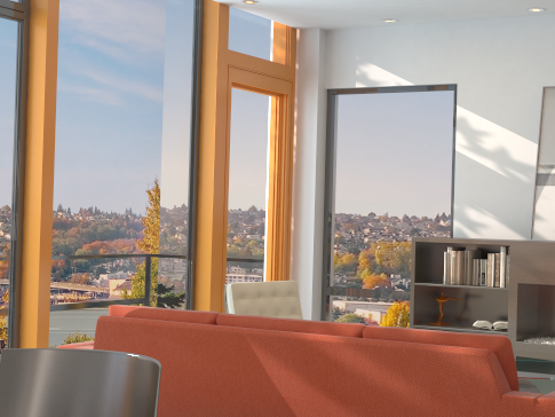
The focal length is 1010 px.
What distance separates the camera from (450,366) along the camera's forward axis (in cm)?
396

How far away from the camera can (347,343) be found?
421cm

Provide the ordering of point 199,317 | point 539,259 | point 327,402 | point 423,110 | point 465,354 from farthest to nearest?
point 423,110
point 539,259
point 199,317
point 327,402
point 465,354

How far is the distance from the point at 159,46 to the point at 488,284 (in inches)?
132

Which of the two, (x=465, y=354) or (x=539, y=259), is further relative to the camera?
(x=539, y=259)

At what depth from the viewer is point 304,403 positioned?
173 inches

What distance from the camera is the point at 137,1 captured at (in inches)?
328

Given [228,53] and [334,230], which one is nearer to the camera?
[228,53]

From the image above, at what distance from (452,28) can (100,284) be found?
154 inches

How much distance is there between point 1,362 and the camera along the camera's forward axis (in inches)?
96.9

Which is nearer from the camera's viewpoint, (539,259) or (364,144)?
(539,259)

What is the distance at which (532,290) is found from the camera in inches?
317

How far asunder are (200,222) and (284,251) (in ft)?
3.92

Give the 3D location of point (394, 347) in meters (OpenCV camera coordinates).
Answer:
(0.47, 0.56, 4.09)

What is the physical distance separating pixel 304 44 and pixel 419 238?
2482 mm

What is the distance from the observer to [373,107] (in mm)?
9751

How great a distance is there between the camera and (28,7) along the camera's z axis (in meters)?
7.33

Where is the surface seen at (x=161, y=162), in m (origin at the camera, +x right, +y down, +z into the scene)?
(-0.95, -0.39, 8.61)

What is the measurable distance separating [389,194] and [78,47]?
10.9 ft

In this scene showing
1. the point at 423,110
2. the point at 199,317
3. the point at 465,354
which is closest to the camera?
the point at 465,354

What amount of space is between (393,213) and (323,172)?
85 centimetres

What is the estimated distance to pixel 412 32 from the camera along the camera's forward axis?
945 centimetres

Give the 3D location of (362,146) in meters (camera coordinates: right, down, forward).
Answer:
(0.82, -0.60, 9.81)
